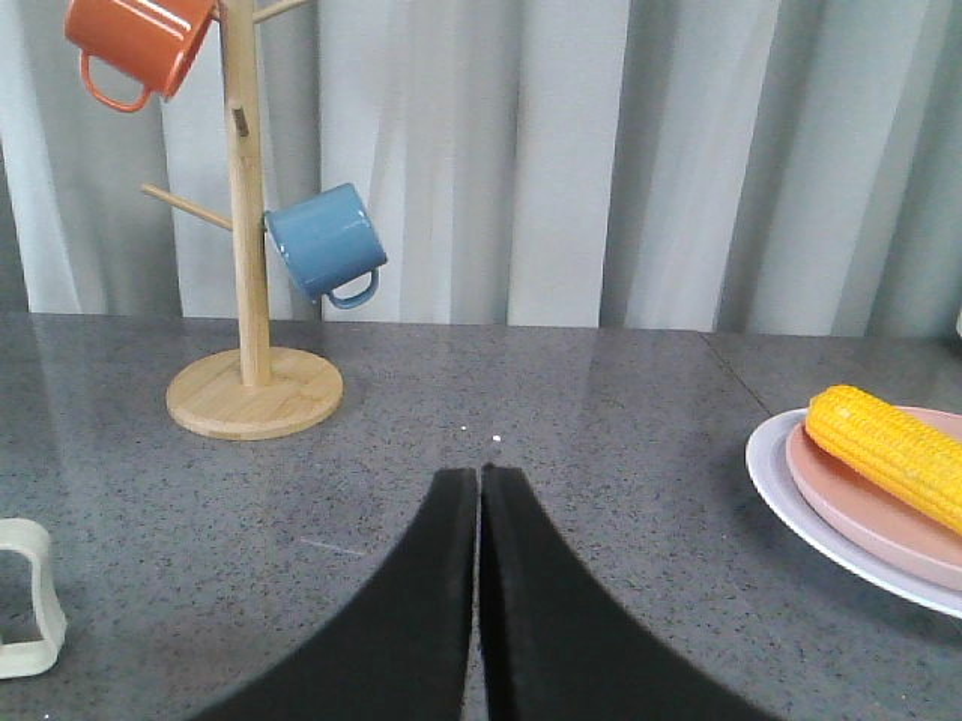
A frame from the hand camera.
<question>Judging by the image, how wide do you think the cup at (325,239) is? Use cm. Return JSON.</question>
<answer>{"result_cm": 6.5}</answer>
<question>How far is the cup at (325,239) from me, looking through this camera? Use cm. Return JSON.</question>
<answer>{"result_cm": 51.6}</answer>
